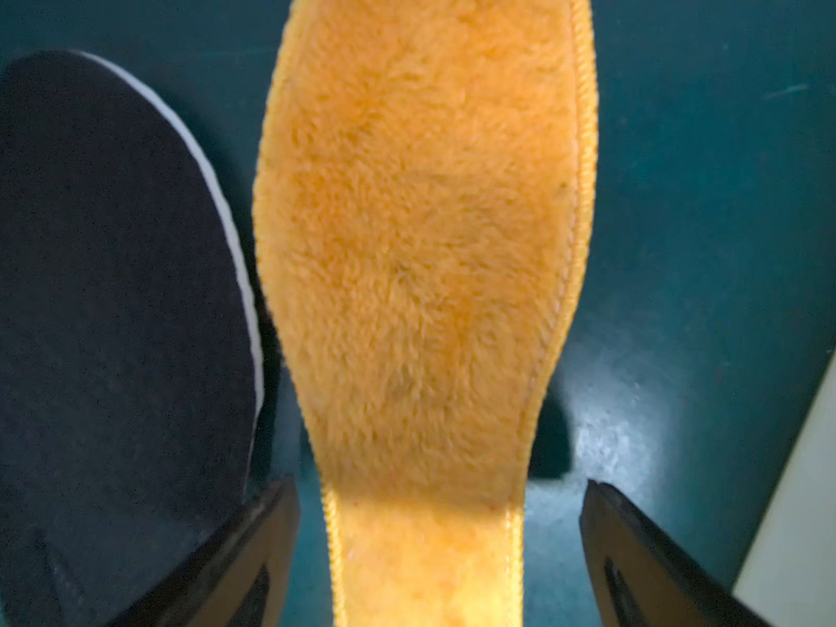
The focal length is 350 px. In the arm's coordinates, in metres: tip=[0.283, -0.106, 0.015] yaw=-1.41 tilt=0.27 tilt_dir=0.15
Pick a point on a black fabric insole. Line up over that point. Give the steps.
Black fabric insole: at (107, 353)
Spot straight below the gripper: (443, 503)
Offset right in the image ~ -0.089 m
Offset up in the image ~ 0.039 m
Image right, in the arm's axes = (cos(yaw), sin(yaw)) = (cos(-1.41), sin(-1.41)) = (0.160, -0.987)
Image up, in the arm's axes = (-sin(yaw), cos(yaw)) = (0.987, 0.160)
Move = offset right * image right + offset up * image up = -0.089 * (0.160, -0.987) + 0.039 * (0.987, 0.160) = (0.024, 0.094) m
Goal = tip + move = (0.283, -0.106) + (0.024, 0.094) = (0.307, -0.012) m
Distance to move = sqrt(0.024**2 + 0.094**2) = 0.097 m
Already lined up (within 0.02 m)? 0.097 >= 0.02, so no
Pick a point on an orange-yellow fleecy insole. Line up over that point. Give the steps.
Orange-yellow fleecy insole: at (424, 210)
Spot straight below the gripper: (443, 503)
Offset right in the image ~ -0.003 m
Offset up in the image ~ 0.072 m
Image right, in the arm's axes = (cos(yaw), sin(yaw)) = (cos(-1.41), sin(-1.41)) = (0.160, -0.987)
Image up, in the arm's axes = (-sin(yaw), cos(yaw)) = (0.987, 0.160)
Move = offset right * image right + offset up * image up = -0.003 * (0.160, -0.987) + 0.072 * (0.987, 0.160) = (0.071, 0.014) m
Goal = tip + move = (0.283, -0.106) + (0.071, 0.014) = (0.354, -0.092) m
Distance to move = sqrt(0.071**2 + 0.014**2) = 0.072 m
Already lined up (within 0.02 m)? 0.072 >= 0.02, so no
